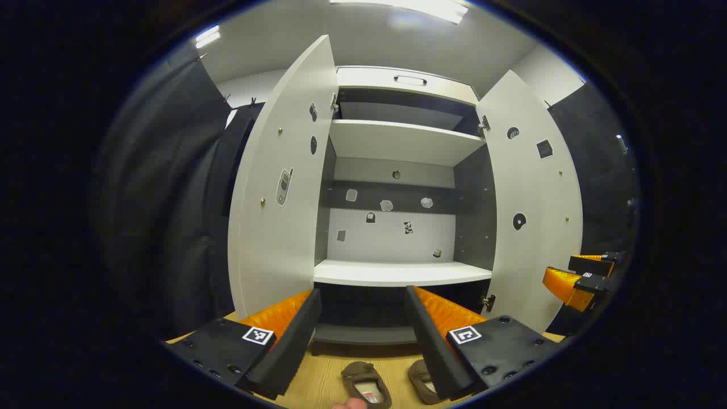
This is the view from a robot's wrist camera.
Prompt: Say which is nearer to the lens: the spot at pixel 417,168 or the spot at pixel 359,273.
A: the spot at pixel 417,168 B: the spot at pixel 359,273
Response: B

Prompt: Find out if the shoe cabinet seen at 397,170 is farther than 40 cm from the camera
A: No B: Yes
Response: B

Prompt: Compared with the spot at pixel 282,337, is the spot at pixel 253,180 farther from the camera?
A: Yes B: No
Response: A

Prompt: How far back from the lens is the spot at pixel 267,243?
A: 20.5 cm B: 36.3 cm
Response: A

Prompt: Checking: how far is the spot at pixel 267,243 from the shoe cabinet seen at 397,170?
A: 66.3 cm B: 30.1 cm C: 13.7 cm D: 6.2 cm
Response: A

